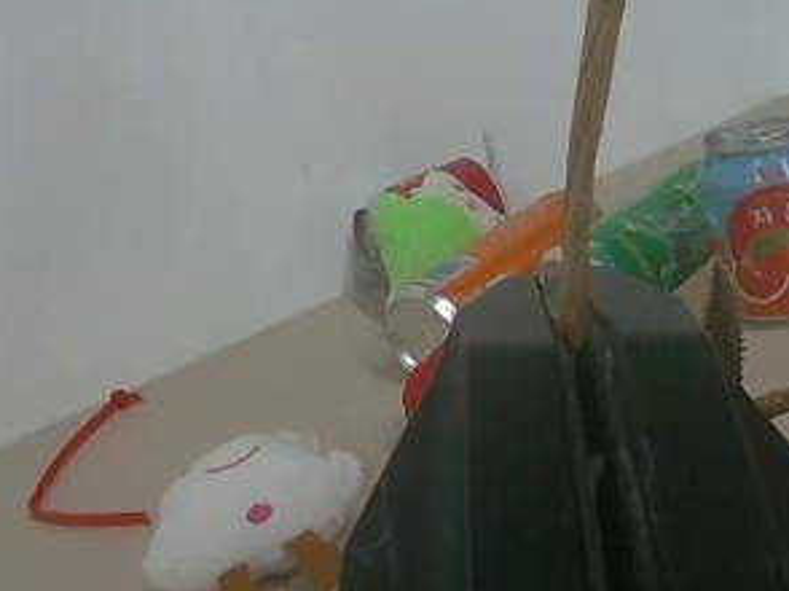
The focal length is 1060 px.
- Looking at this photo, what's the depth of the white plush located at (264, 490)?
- 41.3 cm
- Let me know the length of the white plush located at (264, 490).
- 8.7 cm
